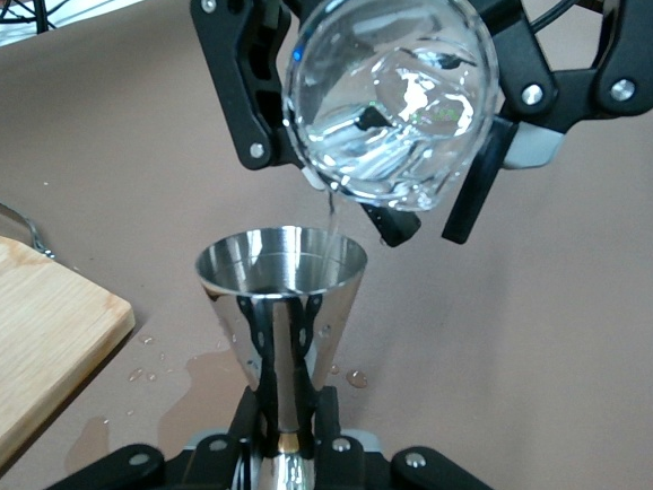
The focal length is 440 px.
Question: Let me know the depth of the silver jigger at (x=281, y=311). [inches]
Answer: That's 4.0 in.

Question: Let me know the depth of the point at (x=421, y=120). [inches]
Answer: That's 4.9 in.

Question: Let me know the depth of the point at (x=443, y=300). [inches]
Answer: That's 11.8 in.

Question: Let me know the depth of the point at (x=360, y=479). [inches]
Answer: That's 3.9 in.

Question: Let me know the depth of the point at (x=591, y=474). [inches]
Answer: That's 9.4 in.

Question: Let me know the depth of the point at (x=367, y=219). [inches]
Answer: That's 13.3 in.

